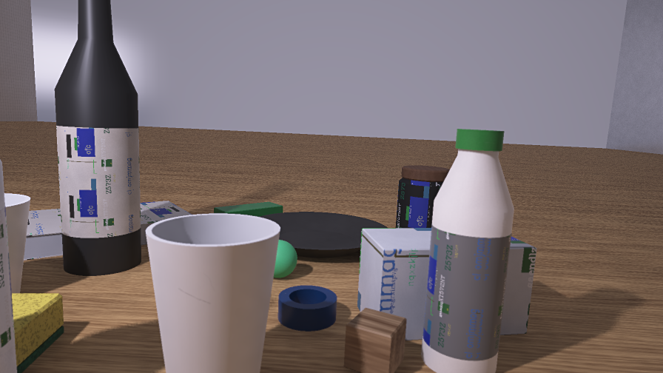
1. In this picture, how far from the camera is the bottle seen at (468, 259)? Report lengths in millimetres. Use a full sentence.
The bottle seen at (468, 259) lies at roughly 275 millimetres from the camera.
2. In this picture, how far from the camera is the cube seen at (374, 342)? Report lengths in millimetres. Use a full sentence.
The cube seen at (374, 342) lies at roughly 282 millimetres from the camera.
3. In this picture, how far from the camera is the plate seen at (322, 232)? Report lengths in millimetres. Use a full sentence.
The plate seen at (322, 232) lies at roughly 632 millimetres from the camera.
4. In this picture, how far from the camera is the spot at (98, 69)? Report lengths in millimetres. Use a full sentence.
The spot at (98, 69) lies at roughly 419 millimetres from the camera.
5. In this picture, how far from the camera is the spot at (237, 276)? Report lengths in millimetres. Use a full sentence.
The spot at (237, 276) lies at roughly 225 millimetres from the camera.
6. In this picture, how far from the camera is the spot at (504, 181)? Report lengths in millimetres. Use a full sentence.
The spot at (504, 181) lies at roughly 281 millimetres from the camera.
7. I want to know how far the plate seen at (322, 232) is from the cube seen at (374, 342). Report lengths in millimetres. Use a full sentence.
Between the plate seen at (322, 232) and the cube seen at (374, 342), the distance is 354 millimetres.
